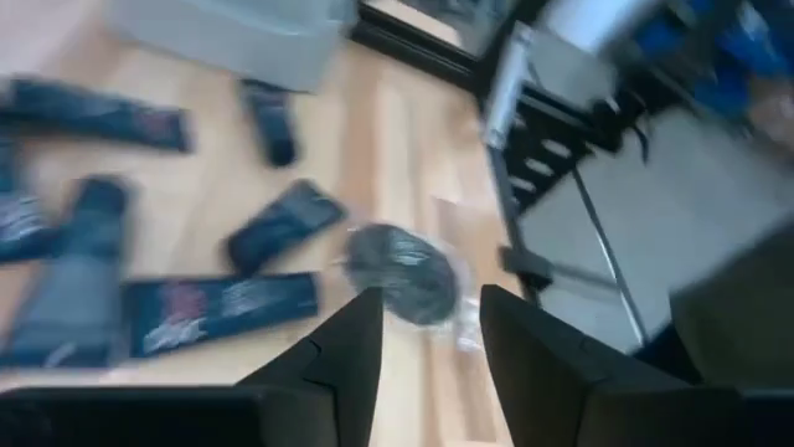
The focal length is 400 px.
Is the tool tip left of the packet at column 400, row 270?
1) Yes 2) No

2)

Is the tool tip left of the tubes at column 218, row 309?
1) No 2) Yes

1)

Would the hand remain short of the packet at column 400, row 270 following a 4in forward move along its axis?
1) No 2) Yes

2)

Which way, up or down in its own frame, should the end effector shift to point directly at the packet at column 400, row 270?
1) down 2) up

1)

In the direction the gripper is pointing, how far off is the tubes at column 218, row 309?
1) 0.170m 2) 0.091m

2)

